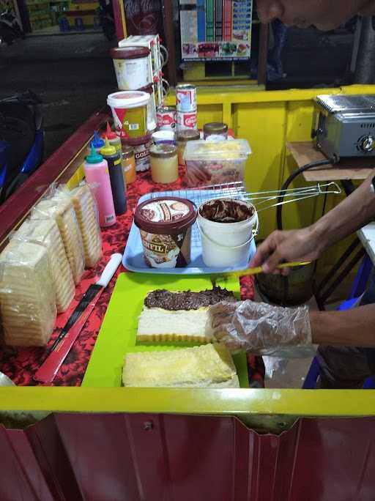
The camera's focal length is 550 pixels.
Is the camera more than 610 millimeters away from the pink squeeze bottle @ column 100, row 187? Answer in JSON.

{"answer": true}

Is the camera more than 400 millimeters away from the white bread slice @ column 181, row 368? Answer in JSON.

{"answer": true}

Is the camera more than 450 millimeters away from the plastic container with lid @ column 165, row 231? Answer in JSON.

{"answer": true}

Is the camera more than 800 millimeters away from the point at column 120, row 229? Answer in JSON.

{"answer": true}

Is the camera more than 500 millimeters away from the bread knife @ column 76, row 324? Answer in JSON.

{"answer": true}

